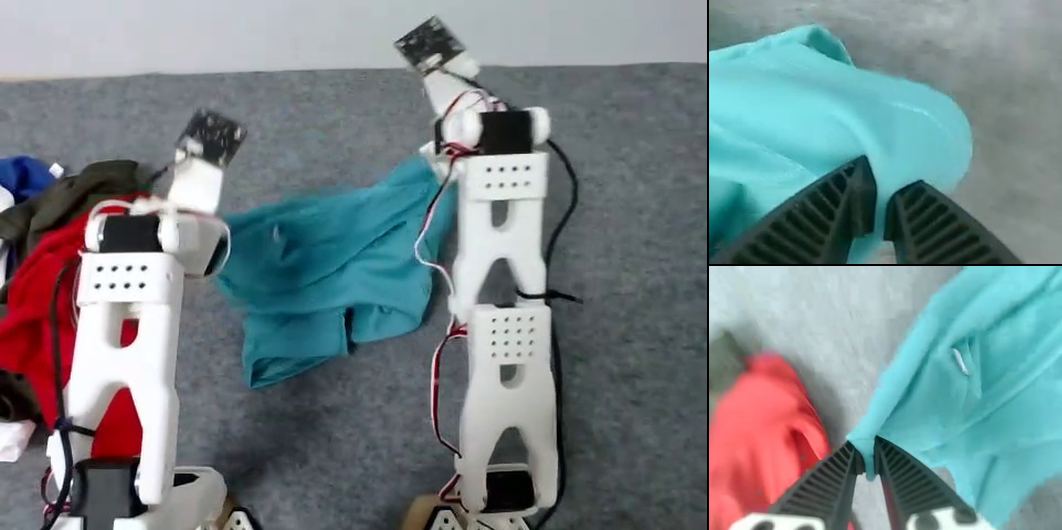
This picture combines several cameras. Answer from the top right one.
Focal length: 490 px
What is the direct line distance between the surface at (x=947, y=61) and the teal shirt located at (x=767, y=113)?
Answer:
111 millimetres
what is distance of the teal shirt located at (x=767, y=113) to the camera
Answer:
148 millimetres
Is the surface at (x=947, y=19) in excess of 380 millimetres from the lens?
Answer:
no
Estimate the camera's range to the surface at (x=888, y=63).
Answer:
229 millimetres
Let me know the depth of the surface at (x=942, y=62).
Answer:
234 millimetres
